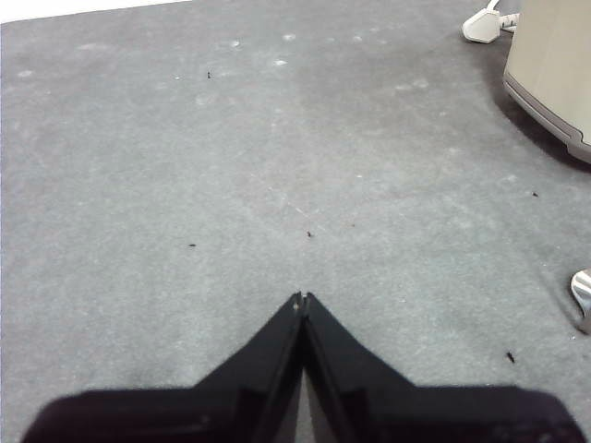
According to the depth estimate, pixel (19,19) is 615 mm from the camera.
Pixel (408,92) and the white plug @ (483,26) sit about 143 mm from each other.
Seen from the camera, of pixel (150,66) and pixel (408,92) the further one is pixel (150,66).
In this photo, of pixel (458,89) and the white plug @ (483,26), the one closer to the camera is pixel (458,89).
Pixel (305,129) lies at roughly 350 mm from the camera.
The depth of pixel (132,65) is 469 mm.
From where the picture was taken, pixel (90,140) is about 357 mm away.
